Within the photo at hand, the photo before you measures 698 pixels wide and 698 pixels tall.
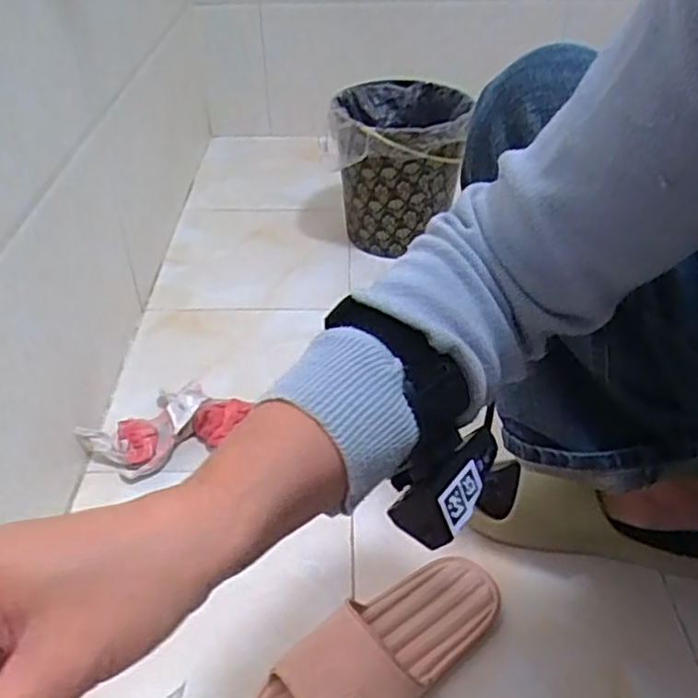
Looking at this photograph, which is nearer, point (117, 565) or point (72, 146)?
point (117, 565)

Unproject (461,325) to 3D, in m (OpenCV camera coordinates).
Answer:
(0.055, -0.011, 0.323)

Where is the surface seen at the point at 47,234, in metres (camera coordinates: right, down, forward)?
(-0.319, -0.121, 0.701)

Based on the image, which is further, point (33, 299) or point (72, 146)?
point (72, 146)

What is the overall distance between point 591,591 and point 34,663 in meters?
0.56

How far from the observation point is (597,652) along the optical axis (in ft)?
1.92

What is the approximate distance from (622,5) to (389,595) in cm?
131.3

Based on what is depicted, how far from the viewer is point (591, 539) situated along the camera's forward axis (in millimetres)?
677

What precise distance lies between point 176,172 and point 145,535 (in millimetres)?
1125

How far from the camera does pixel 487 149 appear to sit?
0.47 m

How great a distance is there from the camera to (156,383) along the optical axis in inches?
34.12

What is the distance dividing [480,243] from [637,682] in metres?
0.45

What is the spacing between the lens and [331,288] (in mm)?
1049

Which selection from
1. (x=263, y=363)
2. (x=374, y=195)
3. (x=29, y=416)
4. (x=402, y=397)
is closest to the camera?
(x=402, y=397)

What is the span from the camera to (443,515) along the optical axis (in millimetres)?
322

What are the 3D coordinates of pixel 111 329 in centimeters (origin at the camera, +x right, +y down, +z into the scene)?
(-32.0, -2.7, 89.6)

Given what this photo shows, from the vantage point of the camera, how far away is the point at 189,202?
1.25m

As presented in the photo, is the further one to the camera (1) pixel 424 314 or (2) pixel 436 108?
(2) pixel 436 108

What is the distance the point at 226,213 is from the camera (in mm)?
1247

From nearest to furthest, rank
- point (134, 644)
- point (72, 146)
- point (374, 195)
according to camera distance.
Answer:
point (134, 644), point (72, 146), point (374, 195)

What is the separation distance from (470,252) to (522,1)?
124.3cm

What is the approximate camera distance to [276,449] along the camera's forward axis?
26.3 cm

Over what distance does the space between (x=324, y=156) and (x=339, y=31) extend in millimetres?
497
